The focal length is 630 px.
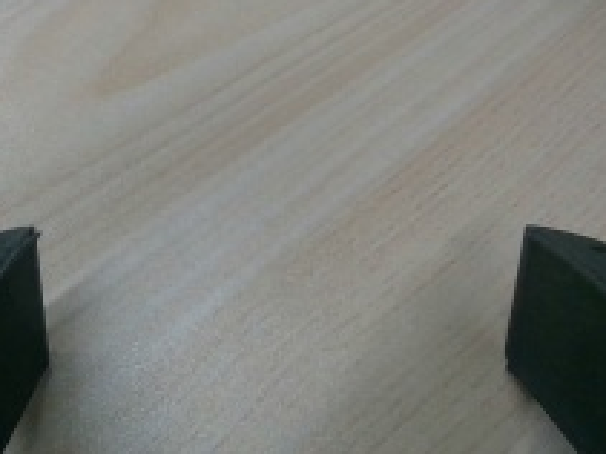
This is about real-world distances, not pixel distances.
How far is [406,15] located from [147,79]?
6.1 cm

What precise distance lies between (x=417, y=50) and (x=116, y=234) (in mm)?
78

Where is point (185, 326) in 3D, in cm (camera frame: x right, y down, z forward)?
(-2.0, 1.7, 10.4)

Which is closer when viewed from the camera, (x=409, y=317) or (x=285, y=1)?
(x=409, y=317)

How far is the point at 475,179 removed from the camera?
0.412ft

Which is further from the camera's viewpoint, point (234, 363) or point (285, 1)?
point (285, 1)

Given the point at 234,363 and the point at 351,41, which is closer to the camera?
the point at 234,363

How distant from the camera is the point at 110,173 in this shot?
116 millimetres

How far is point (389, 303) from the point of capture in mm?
110

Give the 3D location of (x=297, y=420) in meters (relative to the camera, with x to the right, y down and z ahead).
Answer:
(-0.001, 0.030, 0.099)

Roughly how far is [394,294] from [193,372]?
37 mm

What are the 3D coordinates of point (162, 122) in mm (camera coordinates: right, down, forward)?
(-29, -21, 124)

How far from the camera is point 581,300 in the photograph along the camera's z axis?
79mm

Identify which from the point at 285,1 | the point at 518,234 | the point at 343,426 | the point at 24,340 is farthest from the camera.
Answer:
the point at 285,1

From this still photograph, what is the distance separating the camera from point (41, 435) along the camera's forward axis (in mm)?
93

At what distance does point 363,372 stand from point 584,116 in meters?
0.075

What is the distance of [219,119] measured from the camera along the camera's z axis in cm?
12.6

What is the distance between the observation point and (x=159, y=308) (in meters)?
0.105

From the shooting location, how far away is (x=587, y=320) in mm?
78

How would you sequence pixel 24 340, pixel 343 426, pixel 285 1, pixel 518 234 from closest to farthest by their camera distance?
pixel 24 340 < pixel 343 426 < pixel 518 234 < pixel 285 1

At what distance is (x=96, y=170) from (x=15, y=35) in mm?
42

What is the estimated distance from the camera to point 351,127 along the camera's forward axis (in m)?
0.128

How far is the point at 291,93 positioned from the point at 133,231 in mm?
45
